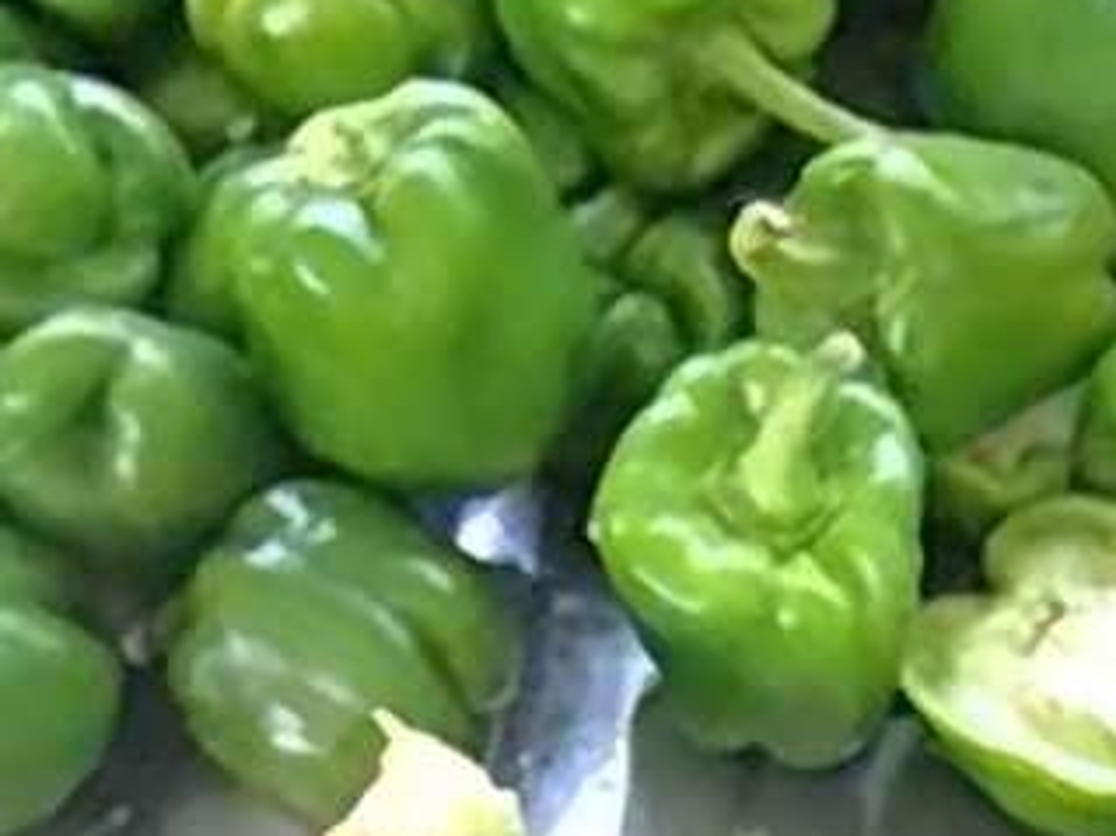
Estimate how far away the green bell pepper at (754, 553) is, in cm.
60.5
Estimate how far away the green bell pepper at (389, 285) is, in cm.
61.1
